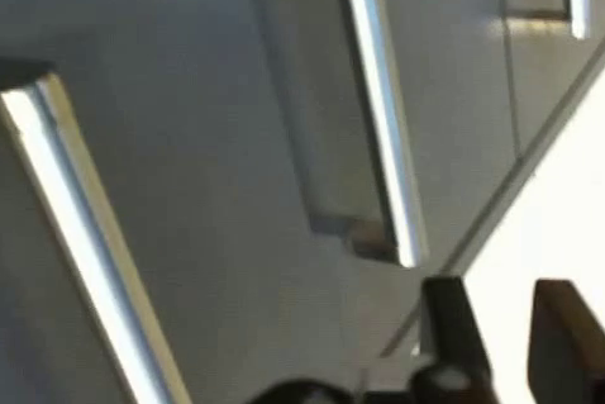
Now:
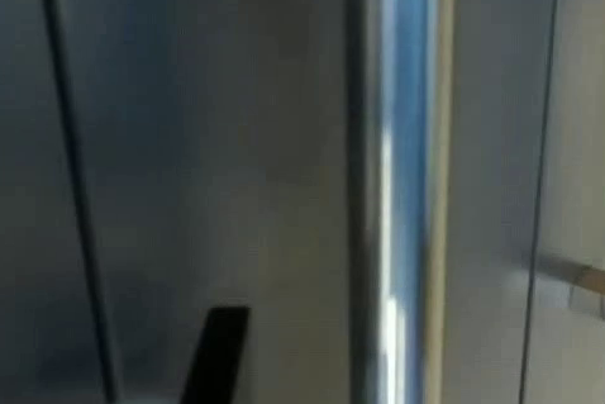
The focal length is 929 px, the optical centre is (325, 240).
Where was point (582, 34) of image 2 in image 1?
[285, 76]
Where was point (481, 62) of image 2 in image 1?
[188, 142]
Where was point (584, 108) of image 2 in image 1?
[306, 122]
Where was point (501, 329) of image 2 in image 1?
[280, 297]
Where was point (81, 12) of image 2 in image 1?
out of view
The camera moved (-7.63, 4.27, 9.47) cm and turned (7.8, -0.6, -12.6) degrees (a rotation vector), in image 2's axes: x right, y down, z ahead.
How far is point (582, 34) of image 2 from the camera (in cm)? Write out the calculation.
Same point in image 1: (285, 76)
Lens distortion: small
With the camera's turn undone = (285, 76) rotated by (-7.8, 0.6, 12.6) degrees = (318, 200)
Shift in x = 318 - 582 = -264 px
Pixels from centre = 318 - 325 = -7 px
Depth = (focal length * move right - pixels from centre * move ahead) / shift = (929 * (-7.63) - (-7) * 9.47) / (-264) = (-7088.27 - (-66.29)) / (-264) = -7021.98 / (-264) = 26.6 cm
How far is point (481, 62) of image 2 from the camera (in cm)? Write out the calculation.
Same point in image 1: (188, 142)
Lens distortion: small
With the camera's turn undone = (188, 142) rotated by (-7.8, 0.6, 12.6) degrees = (209, 242)
Shift in x = 209 - 481 = -272 px
Pixels from centre = 209 - 325 = -116 px
Depth = (focal length * move right - pixels from centre * move ahead) / shift = (929 * (-7.63) - (-116) * 9.47) / (-272) = (-7088.27 - (-1098.52)) / (-272) = -5989.75 / (-272) = 22.0 cm
